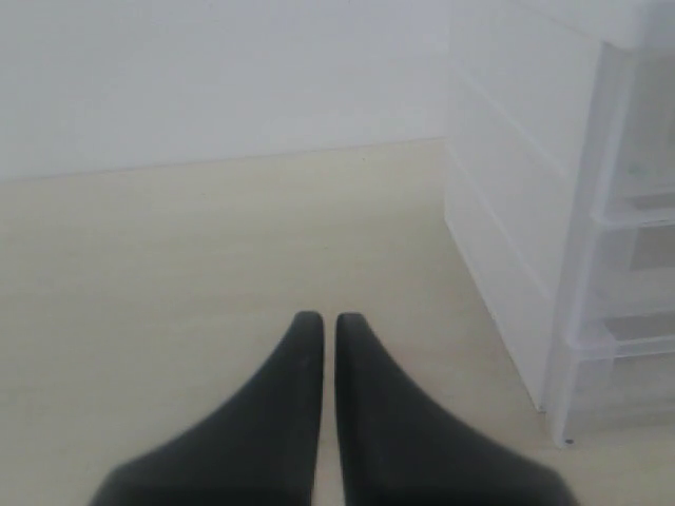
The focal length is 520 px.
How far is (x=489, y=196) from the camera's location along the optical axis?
0.288 meters

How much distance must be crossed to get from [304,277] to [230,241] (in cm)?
7.9

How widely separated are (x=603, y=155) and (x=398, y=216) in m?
0.237

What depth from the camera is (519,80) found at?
227mm

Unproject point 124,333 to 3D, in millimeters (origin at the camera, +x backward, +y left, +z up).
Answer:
(-323, 130, -65)

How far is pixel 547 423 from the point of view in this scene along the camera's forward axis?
0.253m

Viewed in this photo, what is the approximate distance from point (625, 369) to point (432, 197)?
225 mm

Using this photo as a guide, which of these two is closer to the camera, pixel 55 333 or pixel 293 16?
pixel 55 333

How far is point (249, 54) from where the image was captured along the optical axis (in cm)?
48.1

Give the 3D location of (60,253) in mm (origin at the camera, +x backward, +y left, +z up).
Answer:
(-410, 215, -19)

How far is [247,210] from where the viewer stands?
440 mm

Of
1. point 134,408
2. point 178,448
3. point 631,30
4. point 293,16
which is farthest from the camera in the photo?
point 293,16

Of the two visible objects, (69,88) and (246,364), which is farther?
(69,88)

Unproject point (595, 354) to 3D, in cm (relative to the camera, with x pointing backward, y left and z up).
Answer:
(-21.8, -10.8, -5.2)

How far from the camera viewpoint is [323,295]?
337mm

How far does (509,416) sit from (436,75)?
1.156ft

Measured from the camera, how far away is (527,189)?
0.761ft

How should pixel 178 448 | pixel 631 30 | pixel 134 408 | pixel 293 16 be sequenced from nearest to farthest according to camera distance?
1. pixel 178 448
2. pixel 631 30
3. pixel 134 408
4. pixel 293 16

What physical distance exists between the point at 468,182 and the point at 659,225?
145 millimetres

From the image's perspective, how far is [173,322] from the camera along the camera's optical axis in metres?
0.327

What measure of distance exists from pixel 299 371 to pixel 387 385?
0.015 m

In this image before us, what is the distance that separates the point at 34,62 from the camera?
470mm

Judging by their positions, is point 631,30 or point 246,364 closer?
point 631,30
